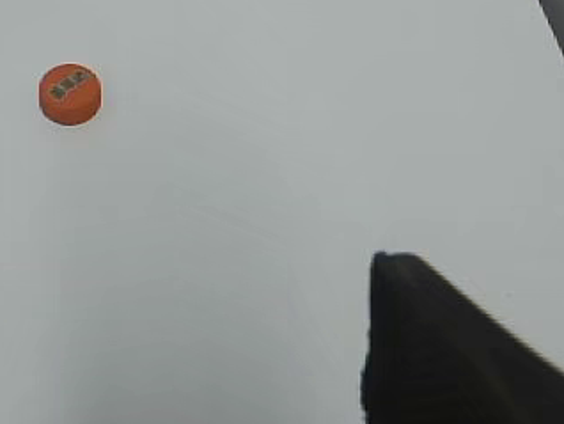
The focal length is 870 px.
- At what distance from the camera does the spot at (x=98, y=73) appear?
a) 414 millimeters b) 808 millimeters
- a)
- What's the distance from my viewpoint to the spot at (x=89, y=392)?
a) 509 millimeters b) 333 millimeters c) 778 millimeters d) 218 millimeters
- b)
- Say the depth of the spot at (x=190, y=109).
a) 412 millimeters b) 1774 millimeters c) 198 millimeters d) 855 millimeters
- a)
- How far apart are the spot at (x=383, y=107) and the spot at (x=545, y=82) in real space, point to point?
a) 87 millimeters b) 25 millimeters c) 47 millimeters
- a)
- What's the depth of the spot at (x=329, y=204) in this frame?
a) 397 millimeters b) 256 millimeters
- a)
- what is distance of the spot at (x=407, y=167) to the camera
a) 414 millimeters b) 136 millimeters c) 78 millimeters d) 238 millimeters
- a)
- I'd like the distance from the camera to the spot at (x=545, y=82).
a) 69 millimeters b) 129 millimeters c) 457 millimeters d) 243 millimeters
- c)
